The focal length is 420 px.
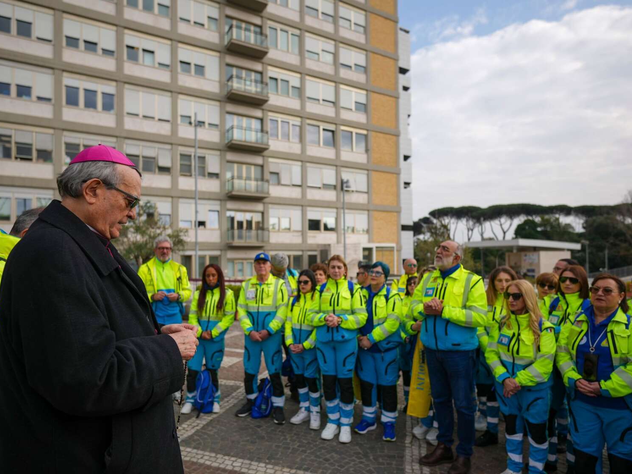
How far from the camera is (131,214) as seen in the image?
2.00m

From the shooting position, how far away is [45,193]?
25827 millimetres

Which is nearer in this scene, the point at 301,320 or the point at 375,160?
the point at 301,320

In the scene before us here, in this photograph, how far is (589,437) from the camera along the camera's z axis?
3.43 m

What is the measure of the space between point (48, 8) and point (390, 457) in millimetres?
29608

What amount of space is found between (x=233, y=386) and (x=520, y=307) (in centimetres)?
540

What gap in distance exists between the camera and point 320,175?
3391 cm

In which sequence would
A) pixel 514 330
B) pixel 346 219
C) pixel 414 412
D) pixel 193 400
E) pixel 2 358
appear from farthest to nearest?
pixel 346 219 > pixel 193 400 > pixel 414 412 > pixel 514 330 > pixel 2 358

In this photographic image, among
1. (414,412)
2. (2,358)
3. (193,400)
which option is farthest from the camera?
(193,400)

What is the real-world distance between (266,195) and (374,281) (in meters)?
26.2

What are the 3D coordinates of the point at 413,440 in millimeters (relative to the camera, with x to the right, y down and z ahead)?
(1236, 2569, 5270)

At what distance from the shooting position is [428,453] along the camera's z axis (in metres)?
4.83

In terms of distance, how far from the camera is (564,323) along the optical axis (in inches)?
176

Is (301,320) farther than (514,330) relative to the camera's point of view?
Yes

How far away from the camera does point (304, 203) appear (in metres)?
33.3

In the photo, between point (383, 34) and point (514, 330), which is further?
point (383, 34)

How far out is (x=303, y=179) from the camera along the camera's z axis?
3332 cm

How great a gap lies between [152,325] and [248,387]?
4.79m

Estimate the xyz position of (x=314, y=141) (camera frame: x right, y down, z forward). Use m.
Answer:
(-0.05, -7.58, 33.77)

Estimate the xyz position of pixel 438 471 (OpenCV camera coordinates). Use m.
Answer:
(1.30, 2.49, 4.40)

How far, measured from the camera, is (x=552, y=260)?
1267 inches

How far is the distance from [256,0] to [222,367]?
28819mm

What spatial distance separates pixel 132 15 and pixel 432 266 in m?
28.3
